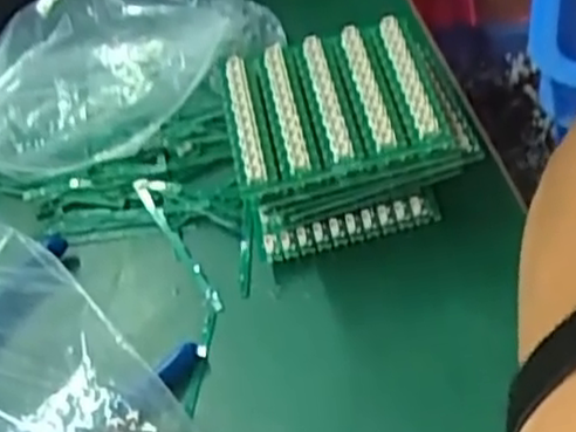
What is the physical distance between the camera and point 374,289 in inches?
14.95

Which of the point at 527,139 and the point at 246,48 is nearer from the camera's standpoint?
the point at 246,48

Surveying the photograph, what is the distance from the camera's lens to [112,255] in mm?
425

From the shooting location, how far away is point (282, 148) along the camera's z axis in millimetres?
363

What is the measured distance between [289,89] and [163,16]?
119mm

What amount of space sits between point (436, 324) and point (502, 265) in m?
0.040

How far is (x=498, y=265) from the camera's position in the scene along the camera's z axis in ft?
1.216

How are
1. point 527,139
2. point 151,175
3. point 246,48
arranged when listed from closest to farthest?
point 151,175 < point 246,48 < point 527,139

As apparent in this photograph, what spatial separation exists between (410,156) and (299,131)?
48mm

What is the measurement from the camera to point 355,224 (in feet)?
1.256

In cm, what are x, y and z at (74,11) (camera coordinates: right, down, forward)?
(-10.9, -10.5, 46.2)

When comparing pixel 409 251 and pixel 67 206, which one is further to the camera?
pixel 67 206

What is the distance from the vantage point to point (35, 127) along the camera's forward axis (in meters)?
0.481

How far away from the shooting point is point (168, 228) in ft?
1.397

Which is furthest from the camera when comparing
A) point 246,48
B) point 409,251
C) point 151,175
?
point 246,48

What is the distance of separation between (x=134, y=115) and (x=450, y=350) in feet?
0.686

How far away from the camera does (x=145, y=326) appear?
390 mm

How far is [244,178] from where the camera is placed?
14.16 inches

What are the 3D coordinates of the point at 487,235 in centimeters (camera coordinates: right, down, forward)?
(8.9, 0.9, 37.6)

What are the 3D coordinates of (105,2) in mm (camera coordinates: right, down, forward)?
(-93, -109, 459)

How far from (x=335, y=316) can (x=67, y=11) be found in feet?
0.714

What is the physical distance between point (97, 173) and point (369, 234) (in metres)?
0.151
